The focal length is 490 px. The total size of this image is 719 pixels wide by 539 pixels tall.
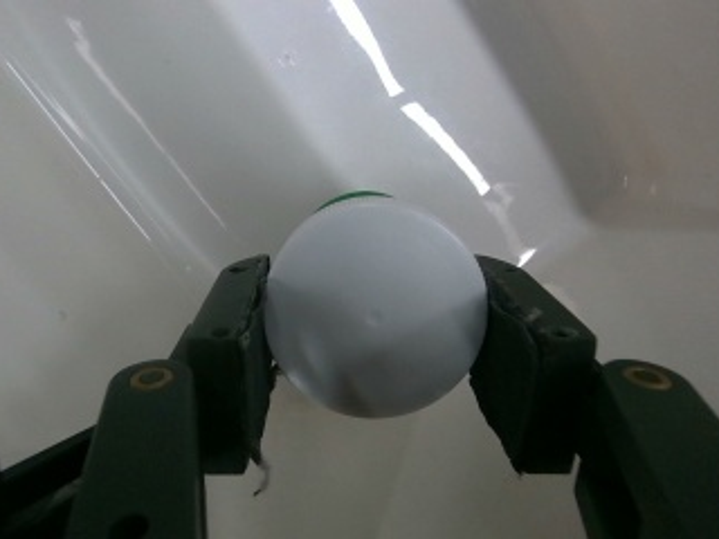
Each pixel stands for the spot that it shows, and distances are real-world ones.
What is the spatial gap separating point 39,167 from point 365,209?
0.132 meters

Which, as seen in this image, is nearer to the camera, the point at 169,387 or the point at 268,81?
the point at 169,387

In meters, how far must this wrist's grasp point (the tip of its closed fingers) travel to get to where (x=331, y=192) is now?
0.069

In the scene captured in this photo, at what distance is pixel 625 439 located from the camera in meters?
0.063

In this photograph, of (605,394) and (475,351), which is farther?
(475,351)

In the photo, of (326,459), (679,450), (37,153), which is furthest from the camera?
(326,459)

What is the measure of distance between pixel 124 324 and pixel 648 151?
0.638ft

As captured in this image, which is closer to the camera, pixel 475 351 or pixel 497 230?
pixel 475 351

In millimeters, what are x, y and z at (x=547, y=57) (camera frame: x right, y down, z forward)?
(62, -71, 166)

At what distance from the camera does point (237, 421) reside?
7.6 centimetres

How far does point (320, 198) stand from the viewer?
17.0 cm

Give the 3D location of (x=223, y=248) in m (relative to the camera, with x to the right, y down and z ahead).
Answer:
(-0.049, -0.008, 0.171)

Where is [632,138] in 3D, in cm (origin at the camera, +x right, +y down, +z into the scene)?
(9.3, -4.5, 17.2)

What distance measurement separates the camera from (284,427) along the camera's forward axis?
189 millimetres

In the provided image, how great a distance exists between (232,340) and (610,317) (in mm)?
123

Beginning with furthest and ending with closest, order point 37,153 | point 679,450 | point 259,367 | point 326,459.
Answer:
1. point 326,459
2. point 37,153
3. point 259,367
4. point 679,450

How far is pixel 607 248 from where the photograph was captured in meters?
0.170

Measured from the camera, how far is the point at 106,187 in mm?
162

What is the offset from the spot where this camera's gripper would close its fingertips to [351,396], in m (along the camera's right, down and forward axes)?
(-0.003, 0.015, -0.021)

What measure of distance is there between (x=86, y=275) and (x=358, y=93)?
0.115 m

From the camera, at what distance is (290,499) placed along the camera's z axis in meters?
0.198

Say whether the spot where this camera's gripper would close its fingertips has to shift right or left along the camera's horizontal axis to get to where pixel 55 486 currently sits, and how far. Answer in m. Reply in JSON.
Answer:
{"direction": "left", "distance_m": 0.043}

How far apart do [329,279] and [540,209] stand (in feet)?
0.378

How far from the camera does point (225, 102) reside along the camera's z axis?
0.160 meters

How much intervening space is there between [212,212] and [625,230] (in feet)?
0.463

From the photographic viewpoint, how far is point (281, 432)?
0.190 metres

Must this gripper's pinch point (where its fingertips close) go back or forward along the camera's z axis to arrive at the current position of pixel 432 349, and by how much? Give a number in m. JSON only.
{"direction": "back", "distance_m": 0.023}
